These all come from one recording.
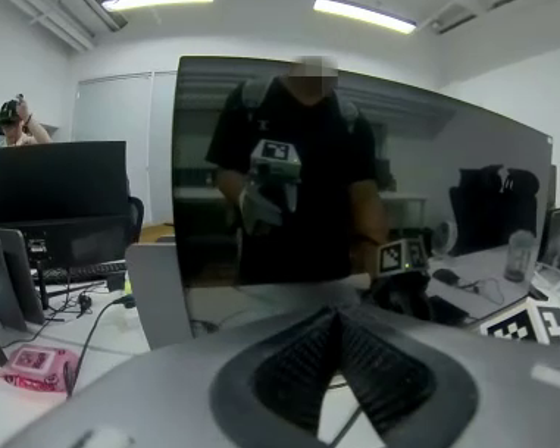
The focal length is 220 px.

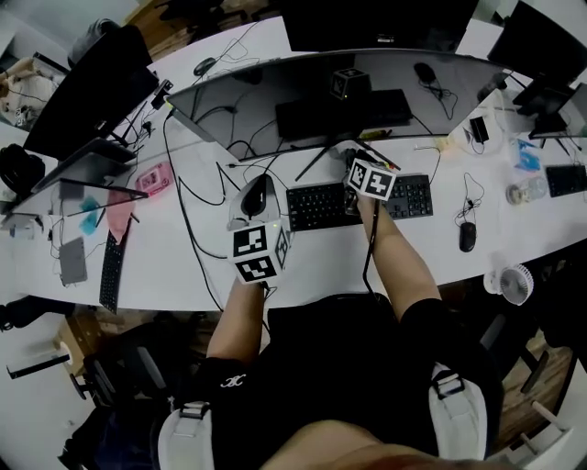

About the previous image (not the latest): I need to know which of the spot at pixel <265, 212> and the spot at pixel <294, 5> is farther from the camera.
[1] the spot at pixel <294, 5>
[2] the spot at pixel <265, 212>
1
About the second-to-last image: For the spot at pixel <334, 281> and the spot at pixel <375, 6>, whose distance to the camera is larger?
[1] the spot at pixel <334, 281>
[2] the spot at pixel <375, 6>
2
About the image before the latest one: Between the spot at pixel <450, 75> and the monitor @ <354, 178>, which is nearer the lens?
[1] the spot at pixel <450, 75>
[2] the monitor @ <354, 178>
2
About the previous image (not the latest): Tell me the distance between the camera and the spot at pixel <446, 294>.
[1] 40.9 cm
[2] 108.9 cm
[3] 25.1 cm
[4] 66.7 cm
3
